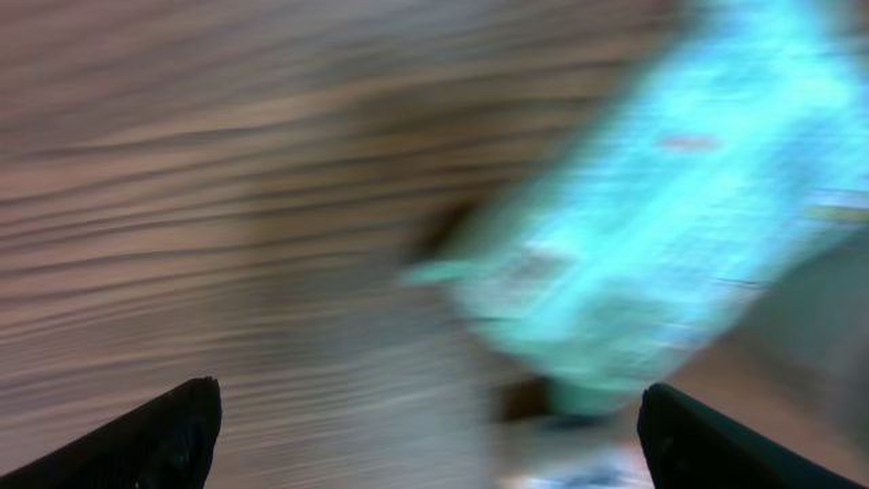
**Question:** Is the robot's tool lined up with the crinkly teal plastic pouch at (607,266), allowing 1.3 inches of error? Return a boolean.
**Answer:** false

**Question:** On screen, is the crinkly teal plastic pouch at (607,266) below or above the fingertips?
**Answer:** In the image, the crinkly teal plastic pouch at (607,266) is above the fingertips.

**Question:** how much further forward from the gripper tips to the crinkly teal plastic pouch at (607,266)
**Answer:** 6.1 centimetres ahead.

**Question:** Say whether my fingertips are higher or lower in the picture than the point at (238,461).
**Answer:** In the picture, the fingertips appear higher than the point at (238,461).

